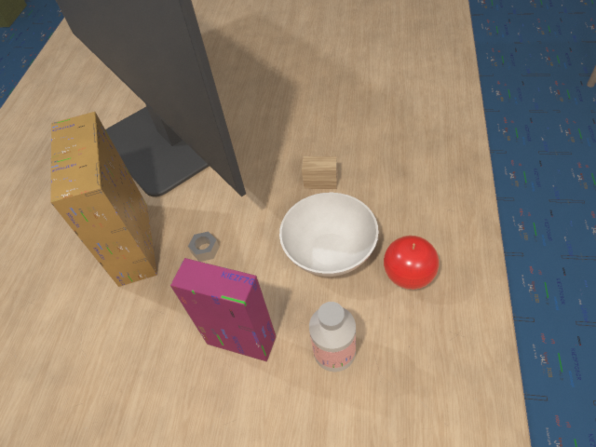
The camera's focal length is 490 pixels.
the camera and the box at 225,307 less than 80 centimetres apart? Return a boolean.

true

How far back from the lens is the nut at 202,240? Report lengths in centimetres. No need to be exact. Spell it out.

seventy-six centimetres

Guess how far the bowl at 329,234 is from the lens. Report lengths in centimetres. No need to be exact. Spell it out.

seventy-five centimetres

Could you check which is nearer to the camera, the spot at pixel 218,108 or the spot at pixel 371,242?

the spot at pixel 218,108

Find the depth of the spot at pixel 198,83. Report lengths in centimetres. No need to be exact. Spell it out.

fifty-five centimetres

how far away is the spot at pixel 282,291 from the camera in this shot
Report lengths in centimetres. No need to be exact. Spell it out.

seventy-one centimetres

